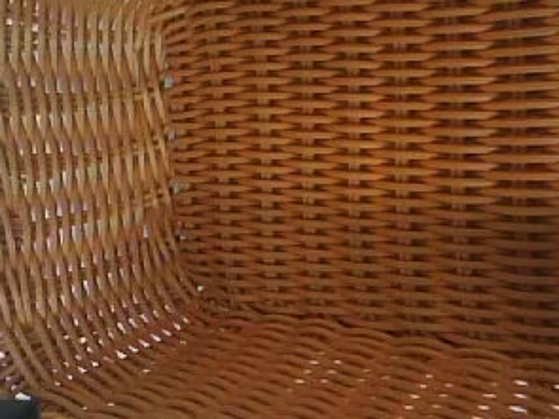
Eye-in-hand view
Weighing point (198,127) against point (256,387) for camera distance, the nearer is point (256,387).
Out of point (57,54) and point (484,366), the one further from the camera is point (57,54).
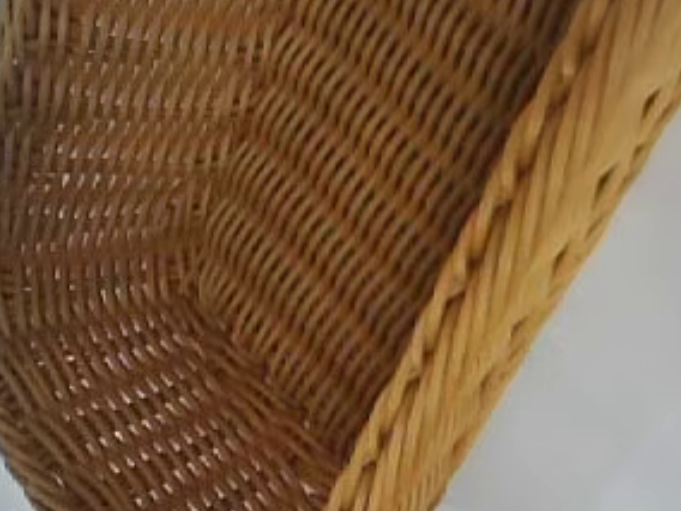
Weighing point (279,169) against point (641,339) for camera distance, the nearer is point (641,339).
